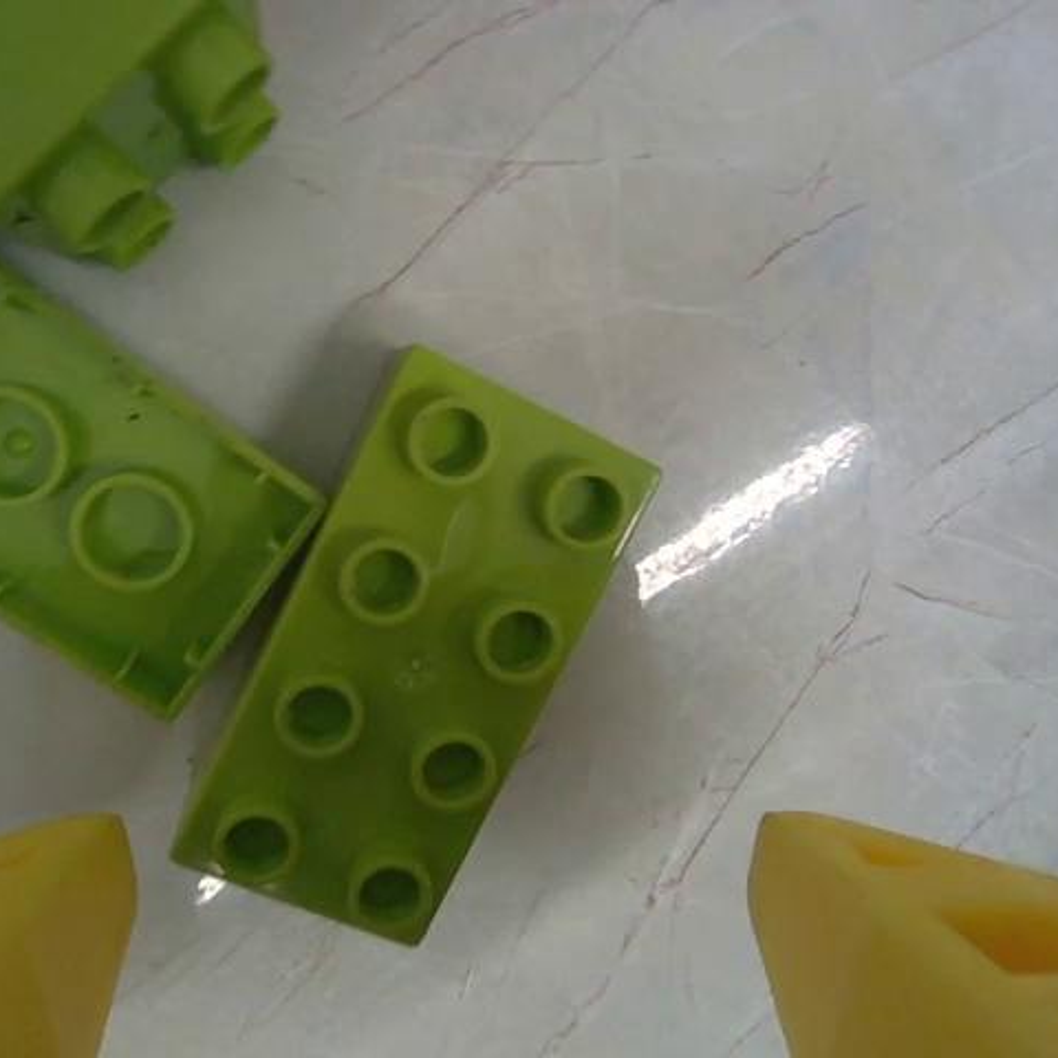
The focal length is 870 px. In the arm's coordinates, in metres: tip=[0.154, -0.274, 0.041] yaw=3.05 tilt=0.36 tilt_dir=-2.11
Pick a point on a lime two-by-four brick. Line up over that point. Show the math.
Lime two-by-four brick: pixel (415, 640)
Where the gripper would land: (434, 837)
Gap right in the picture ≈ -0.002 m
Gap up in the picture ≈ 0.023 m
Picture right, in the arm's axes = (cos(yaw), sin(yaw)) = (cos(3.05), sin(3.05)) = (-0.996, 0.091)
Picture up, in the arm's axes = (-sin(yaw), cos(yaw)) = (-0.091, -0.996)
Move = gap right × picture right + gap up × picture up = -0.002 × (-0.996, 0.091) + 0.023 × (-0.091, -0.996) = (0.000, -0.023) m
Goal = tip + move = (0.154, -0.274) + (0.000, -0.023) = (0.154, -0.297) m
Distance to move = √(0.000² + (-0.023)²) = 0.023 m
Lined up before the move (within 0.02 m)? 0.023 ≥ 0.02, so no
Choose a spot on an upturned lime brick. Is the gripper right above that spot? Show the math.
Upturned lime brick: pixel (7, 497)
Where the gripper would land: (434, 837)
Gap right in the picture ≈ -0.046 m
Gap up in the picture ≈ 0.039 m
Picture right, in the arm's axes = (cos(yaw), sin(yaw)) = (cos(3.05), sin(3.05)) = (-0.996, 0.091)
Picture up, in the arm's axes = (-sin(yaw), cos(yaw)) = (-0.091, -0.996)
Move = gap right × picture right + gap up × picture up = -0.046 × (-0.996, 0.091) + 0.039 × (-0.091, -0.996) = (0.042, -0.043) m
Goal = tip + move = (0.154, -0.274) + (0.042, -0.043) = (0.196, -0.317) m
Distance to move = √(0.042² + (-0.043)²) = 0.060 m
Lined up (within 0.02 m)? 0.060 ≥ 0.02, so no
